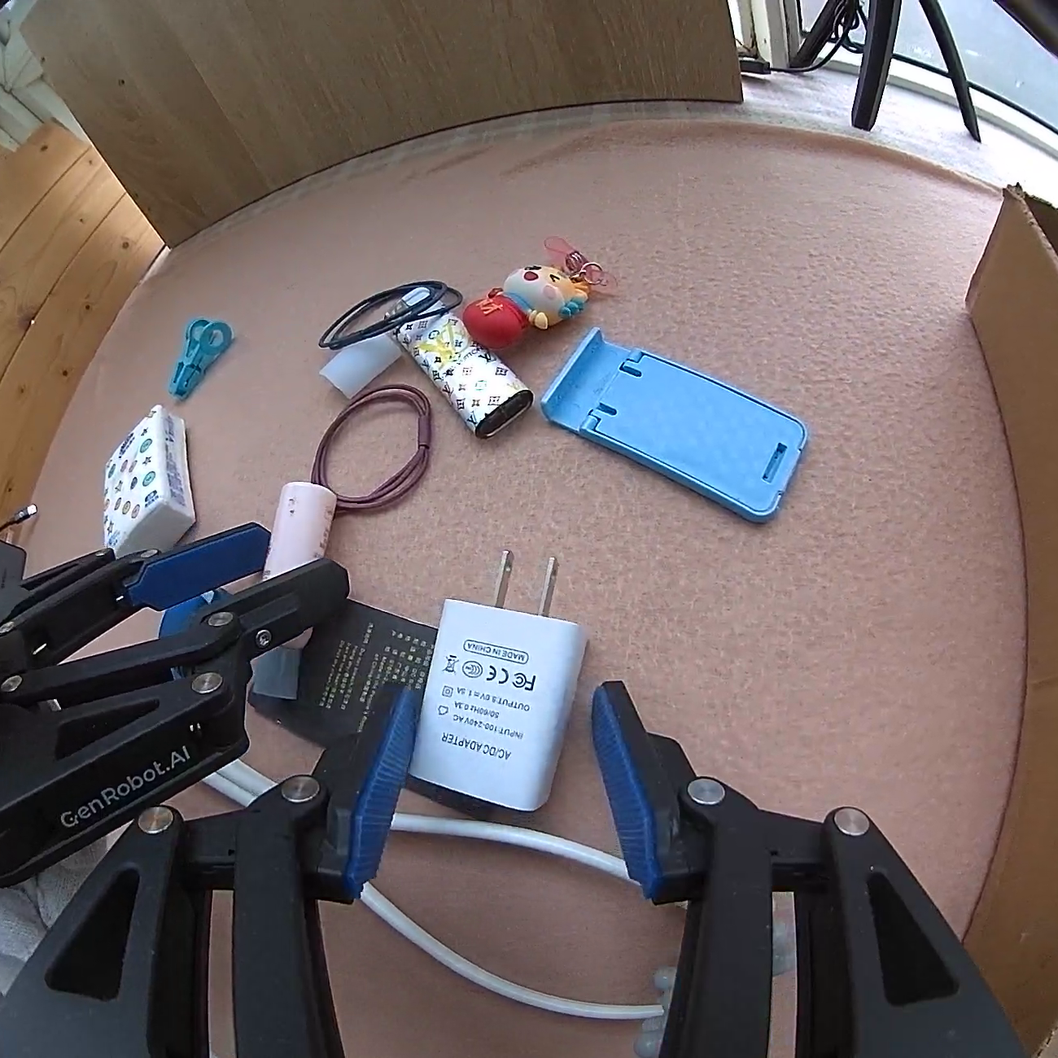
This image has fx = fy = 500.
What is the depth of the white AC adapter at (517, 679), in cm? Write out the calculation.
Real size ≈ 3.5 cm
Endpoints: (432, 660), (574, 693)
Size in pixels = sqrt((574 - 432)^2 + (693 - 660)^2) = 146 px
Distance from the camera = focal length * real size / size in pixels = 500 * 3.5 / 146 = 12.0 cm
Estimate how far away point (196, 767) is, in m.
0.084
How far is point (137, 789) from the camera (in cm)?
7.2
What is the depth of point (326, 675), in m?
0.159
